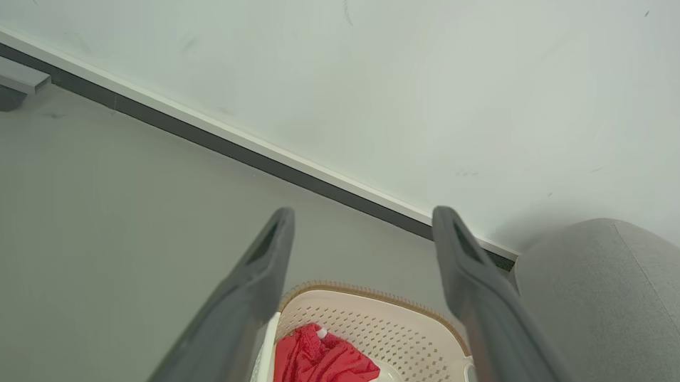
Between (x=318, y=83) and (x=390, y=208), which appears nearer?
(x=318, y=83)

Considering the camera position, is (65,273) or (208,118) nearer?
(65,273)

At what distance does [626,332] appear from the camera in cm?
48.6

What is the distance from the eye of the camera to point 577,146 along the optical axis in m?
0.64

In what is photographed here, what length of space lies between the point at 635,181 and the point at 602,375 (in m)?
0.42

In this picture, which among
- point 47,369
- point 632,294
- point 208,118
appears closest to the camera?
point 47,369

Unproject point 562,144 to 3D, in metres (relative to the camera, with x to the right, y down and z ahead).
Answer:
(0.422, -0.089, 0.636)

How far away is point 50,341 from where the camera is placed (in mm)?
405

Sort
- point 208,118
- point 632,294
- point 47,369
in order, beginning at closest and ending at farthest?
point 47,369 → point 632,294 → point 208,118

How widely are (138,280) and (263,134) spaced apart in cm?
31.9

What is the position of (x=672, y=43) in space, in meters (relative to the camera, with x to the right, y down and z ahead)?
(0.520, -0.231, 0.496)

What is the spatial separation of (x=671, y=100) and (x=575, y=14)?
0.27 meters

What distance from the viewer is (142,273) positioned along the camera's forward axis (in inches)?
19.56

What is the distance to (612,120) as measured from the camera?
1.955 ft

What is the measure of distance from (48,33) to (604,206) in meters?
1.11

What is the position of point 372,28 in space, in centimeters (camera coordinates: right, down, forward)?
(4.8, -24.6, 52.1)

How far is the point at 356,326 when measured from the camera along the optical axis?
518 millimetres

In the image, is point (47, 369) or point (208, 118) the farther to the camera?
point (208, 118)

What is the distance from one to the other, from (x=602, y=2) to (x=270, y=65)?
0.51 meters

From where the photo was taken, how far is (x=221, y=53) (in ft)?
1.85

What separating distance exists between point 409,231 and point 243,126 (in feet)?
1.42

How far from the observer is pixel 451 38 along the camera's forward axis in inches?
20.52

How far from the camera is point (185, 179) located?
2.051 feet
